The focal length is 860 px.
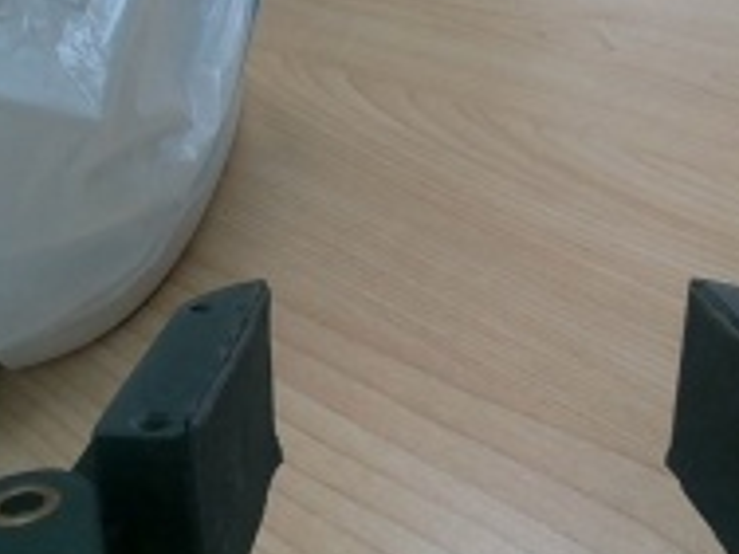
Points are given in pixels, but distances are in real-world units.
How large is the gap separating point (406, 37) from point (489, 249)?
13.0cm

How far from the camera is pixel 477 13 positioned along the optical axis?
0.344 metres

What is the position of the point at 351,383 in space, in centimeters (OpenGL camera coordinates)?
(-0.4, -2.8, -22.5)

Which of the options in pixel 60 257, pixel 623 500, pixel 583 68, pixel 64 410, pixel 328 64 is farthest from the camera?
pixel 328 64

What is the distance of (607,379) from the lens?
8.16 inches

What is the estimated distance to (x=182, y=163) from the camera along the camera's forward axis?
0.226 meters

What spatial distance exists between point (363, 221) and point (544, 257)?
0.197ft

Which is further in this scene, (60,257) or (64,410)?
(64,410)

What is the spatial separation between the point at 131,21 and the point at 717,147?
0.172 meters

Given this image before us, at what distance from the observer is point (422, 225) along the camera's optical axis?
0.262m

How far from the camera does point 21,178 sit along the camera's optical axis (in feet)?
0.592

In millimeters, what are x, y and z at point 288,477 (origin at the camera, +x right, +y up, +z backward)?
(-19, -49, -208)

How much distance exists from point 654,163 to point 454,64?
0.309ft

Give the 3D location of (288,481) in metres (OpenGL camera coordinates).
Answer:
(-0.019, -0.050, -0.208)

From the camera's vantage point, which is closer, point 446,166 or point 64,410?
point 64,410

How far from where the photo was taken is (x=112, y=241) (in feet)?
0.722

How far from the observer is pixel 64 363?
0.837 feet

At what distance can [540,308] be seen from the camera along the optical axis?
228mm

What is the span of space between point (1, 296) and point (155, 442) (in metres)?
0.155

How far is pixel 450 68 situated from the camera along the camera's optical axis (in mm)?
320

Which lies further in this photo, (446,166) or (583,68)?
(583,68)

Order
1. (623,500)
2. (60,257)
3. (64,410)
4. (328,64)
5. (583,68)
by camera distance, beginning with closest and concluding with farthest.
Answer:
(623,500) < (60,257) < (64,410) < (583,68) < (328,64)

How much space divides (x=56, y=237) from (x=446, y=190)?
0.120 metres
